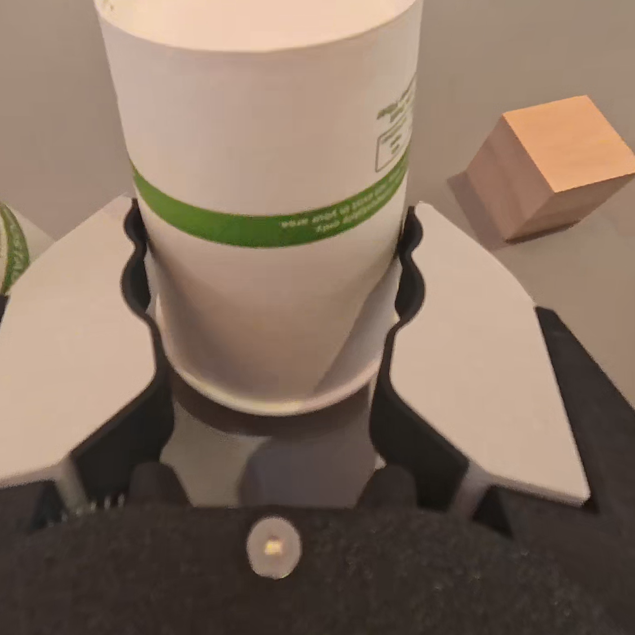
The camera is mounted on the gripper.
Prompt: From this vantage point, how far off is point x=157, y=189 (inches)? Return JSON.
Response: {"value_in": 3.5}

Prompt: Find the depth of point x=426, y=52. (Unit: inches) Return JSON.
Response: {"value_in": 9.1}

Prompt: If you measured from the camera, how much farther would point x=431, y=18 be than point x=275, y=207 (inches)? Return JSON.
Response: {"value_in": 6.1}

Prompt: Is point x=286, y=203 further back in the scene than point x=619, y=155? Return JSON.
Response: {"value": false}

Prompt: Estimate the true distance between point x=619, y=155 and point x=589, y=412. (Unit: inches) Return JSON.
Response: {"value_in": 5.6}

Prompt: what depth is point x=589, y=412 at
(Unit: inches) Return JSON.
Response: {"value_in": 3.0}

